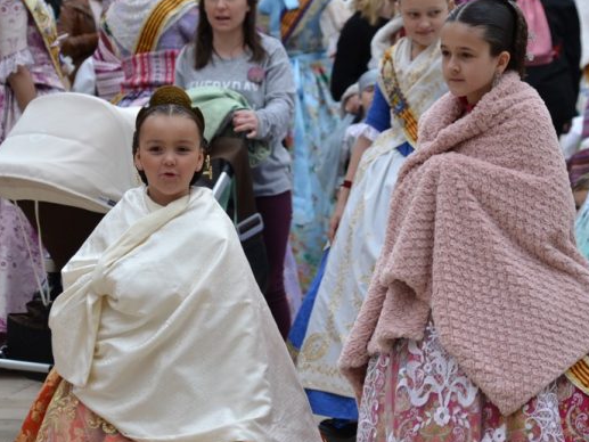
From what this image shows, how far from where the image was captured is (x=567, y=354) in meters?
6.00

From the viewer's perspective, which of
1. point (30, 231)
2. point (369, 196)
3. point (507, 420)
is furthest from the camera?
point (30, 231)

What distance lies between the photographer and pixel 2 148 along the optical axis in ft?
28.3

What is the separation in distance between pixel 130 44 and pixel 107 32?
30 centimetres

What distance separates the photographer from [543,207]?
240 inches

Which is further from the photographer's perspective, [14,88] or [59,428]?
[14,88]

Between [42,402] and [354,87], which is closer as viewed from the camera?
[42,402]

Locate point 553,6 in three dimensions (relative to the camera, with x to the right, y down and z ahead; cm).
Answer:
(140, -116, 1220)

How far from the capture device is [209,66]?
9756 millimetres

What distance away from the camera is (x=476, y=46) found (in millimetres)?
6210

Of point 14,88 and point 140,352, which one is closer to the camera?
point 140,352

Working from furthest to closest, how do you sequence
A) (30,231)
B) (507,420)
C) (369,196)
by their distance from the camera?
(30,231), (369,196), (507,420)

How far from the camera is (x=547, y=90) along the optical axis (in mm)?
11827

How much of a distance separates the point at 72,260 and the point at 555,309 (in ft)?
4.54

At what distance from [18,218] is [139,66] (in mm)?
956

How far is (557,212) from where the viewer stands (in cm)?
611

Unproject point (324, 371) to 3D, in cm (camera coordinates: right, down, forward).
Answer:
(11, 58, 872)

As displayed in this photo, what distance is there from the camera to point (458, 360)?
5948 millimetres

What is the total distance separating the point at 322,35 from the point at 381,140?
3.97 meters

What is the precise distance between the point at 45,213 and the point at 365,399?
2.88 metres

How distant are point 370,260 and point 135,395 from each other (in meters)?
2.62

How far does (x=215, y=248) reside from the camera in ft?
20.6

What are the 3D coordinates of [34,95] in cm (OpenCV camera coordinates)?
(-125, -60, 1088)
